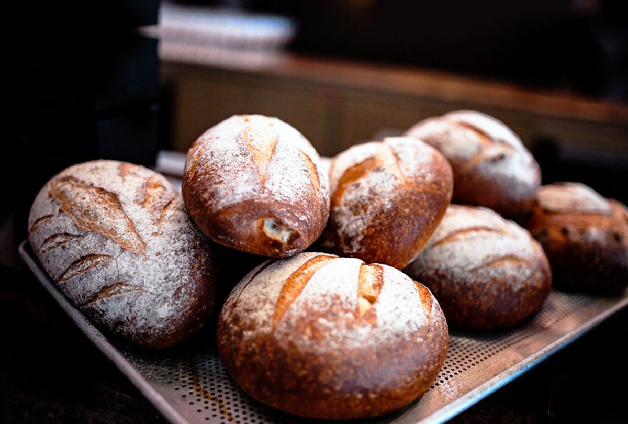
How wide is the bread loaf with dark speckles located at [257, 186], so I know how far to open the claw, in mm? 144 millimeters.
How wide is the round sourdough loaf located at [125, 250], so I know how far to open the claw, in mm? 198 millimeters.
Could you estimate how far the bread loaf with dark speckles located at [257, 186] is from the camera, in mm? 735 millimeters.
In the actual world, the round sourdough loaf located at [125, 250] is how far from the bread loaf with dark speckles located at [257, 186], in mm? 140 millimeters.
